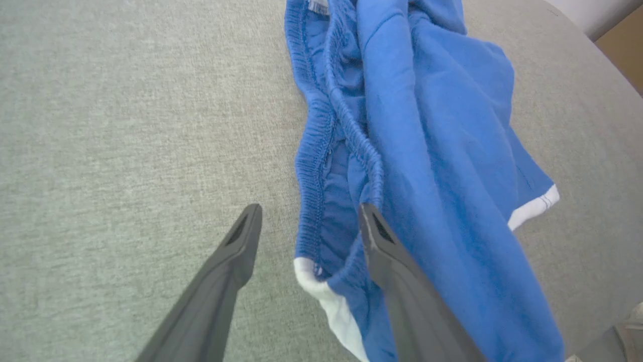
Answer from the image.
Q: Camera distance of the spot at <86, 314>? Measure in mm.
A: around 103 mm
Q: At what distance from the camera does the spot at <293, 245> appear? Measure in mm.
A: around 136 mm
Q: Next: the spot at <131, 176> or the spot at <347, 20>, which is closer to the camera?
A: the spot at <131, 176>
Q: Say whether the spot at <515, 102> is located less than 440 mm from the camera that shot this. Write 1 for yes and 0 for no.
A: 1
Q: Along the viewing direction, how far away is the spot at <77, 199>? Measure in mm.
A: around 117 mm
